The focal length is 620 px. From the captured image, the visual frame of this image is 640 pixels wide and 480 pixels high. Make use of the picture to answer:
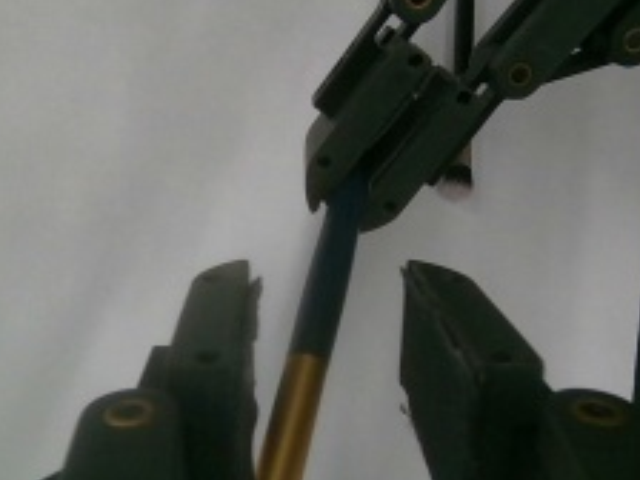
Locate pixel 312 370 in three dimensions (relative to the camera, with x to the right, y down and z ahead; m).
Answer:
(-0.001, 0.020, 0.094)

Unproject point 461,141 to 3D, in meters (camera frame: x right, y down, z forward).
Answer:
(0.031, -0.021, 0.140)

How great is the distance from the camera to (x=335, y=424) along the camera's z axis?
7.39 inches

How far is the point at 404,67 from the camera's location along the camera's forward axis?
127 mm

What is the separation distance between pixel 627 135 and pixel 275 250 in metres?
0.177

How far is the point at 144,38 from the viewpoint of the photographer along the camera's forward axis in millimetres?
218

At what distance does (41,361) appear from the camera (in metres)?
0.164

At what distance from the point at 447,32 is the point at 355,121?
0.518 ft

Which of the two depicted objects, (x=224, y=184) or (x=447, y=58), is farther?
(x=447, y=58)

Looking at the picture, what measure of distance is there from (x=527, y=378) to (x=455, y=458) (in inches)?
0.60

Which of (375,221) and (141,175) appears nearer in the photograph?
(375,221)

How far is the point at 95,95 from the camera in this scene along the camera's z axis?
20.3cm

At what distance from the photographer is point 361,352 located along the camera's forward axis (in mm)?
201

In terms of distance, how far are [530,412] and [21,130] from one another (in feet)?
0.567

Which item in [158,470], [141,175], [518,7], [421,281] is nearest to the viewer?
[158,470]

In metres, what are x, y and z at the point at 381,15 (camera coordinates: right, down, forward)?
(0.012, -0.045, 0.129)

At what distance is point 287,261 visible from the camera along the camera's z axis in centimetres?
20.4

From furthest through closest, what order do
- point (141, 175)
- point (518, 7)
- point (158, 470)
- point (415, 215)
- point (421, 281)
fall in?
point (415, 215), point (141, 175), point (518, 7), point (421, 281), point (158, 470)

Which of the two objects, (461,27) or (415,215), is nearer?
(415,215)

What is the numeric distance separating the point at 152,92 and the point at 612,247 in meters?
0.188

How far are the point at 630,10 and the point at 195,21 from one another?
152mm

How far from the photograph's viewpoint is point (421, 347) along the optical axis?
0.319 feet

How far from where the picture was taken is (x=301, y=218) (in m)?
0.212
